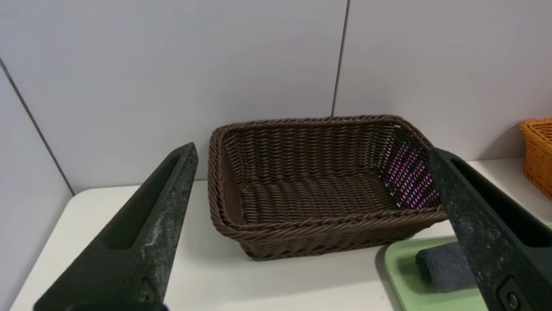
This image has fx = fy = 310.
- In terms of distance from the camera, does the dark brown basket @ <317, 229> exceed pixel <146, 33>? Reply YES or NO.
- NO
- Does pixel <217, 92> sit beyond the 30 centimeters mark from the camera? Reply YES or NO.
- YES
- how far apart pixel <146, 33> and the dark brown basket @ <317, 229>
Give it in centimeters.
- 29.4 centimeters
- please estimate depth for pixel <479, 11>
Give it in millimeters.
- 398 millimeters
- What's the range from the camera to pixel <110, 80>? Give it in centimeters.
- 39.5 centimeters
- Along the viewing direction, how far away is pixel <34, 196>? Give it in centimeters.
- 40.3 centimeters
